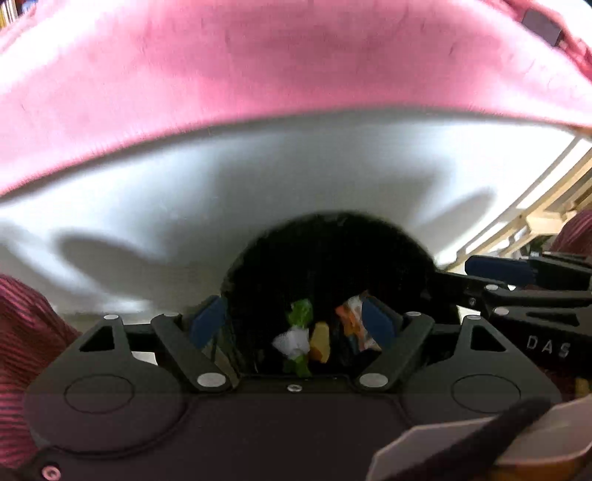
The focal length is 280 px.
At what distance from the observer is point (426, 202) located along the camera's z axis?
384 mm

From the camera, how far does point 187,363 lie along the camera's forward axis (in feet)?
0.217

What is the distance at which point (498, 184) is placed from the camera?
389 millimetres

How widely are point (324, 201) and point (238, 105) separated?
0.658ft

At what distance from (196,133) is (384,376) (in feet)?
0.715

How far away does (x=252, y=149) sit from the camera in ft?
0.788

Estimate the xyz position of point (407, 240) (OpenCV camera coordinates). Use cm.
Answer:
(14.8, 0.7, 34.3)

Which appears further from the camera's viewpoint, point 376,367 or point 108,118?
point 108,118

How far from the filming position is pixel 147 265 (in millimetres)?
378

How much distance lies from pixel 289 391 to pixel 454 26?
205 mm

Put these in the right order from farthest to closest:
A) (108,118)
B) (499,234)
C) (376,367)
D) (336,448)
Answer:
(499,234) → (108,118) → (376,367) → (336,448)

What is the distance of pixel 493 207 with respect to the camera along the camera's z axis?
47.3cm

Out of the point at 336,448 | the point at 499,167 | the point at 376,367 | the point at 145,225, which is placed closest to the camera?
the point at 336,448

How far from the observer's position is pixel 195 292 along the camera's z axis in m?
0.510

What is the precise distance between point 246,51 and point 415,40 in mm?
100

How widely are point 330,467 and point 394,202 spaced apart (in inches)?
14.47

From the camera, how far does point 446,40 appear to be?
4.85 inches

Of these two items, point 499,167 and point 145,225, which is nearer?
point 145,225

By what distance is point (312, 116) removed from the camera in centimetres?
22.1

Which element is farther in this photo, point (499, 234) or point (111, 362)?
point (499, 234)

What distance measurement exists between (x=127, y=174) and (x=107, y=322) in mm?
192

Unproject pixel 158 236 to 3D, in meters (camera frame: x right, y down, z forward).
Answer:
(-0.171, 0.002, 0.322)

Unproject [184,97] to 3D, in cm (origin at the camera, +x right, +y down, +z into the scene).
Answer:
(-6.2, -7.7, 13.4)
